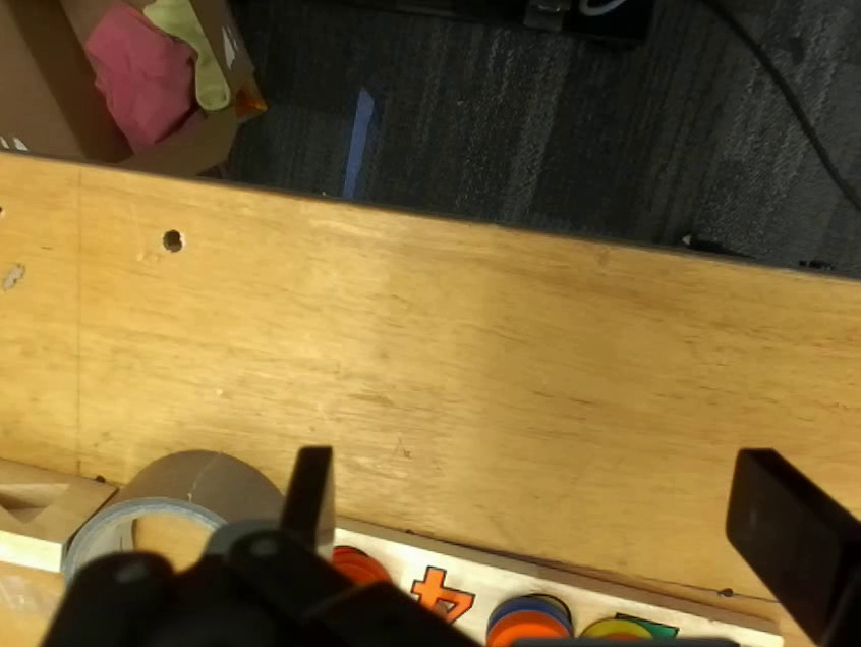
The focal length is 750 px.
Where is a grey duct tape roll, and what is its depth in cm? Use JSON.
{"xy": [203, 487], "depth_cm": 30.8}
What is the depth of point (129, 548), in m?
0.357
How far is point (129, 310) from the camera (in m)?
0.324
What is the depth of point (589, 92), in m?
1.108
